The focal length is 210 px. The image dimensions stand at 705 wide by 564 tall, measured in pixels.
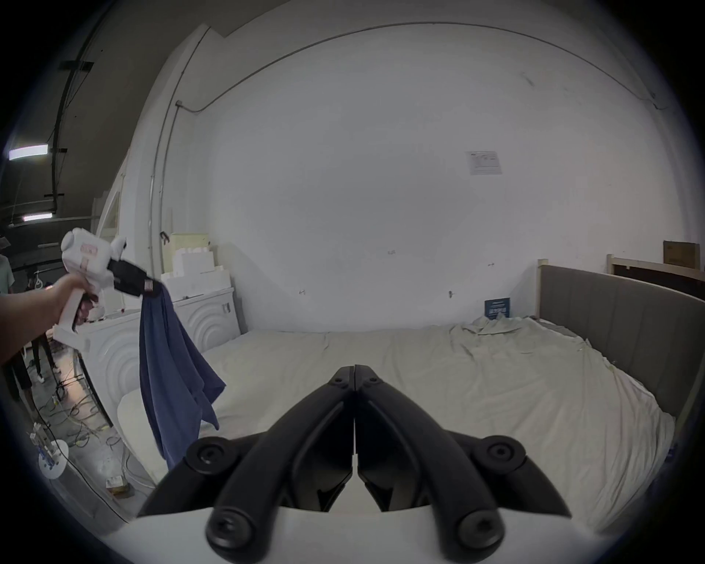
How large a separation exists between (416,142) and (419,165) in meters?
0.17

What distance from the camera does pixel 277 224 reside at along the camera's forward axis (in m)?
1.44

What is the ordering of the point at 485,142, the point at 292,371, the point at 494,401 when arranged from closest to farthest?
the point at 494,401 < the point at 292,371 < the point at 485,142

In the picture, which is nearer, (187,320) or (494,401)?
(494,401)

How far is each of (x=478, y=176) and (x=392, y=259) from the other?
76.7 cm

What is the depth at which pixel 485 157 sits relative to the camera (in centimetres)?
98.0

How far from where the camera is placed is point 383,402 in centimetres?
7.4

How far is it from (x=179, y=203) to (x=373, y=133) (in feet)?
6.97

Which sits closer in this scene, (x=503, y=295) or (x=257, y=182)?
(x=503, y=295)

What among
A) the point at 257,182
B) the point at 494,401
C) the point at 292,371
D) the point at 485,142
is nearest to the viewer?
the point at 494,401

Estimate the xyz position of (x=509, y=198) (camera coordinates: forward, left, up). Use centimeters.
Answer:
(97.9, -96.9, 51.3)

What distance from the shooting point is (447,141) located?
40.77 inches

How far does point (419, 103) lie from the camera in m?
1.03

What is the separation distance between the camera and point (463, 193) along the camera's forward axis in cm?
106.6

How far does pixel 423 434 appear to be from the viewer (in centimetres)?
5.2

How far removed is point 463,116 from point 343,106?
0.85 meters

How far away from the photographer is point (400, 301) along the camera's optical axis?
125.8cm

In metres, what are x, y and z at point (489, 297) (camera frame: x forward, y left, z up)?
(1.099, -0.841, -0.097)

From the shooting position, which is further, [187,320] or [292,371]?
[187,320]

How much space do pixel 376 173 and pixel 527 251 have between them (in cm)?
107.8

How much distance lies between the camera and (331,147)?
1.25m

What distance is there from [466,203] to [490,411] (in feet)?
3.60

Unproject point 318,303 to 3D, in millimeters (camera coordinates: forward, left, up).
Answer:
(1420, 237, -147)
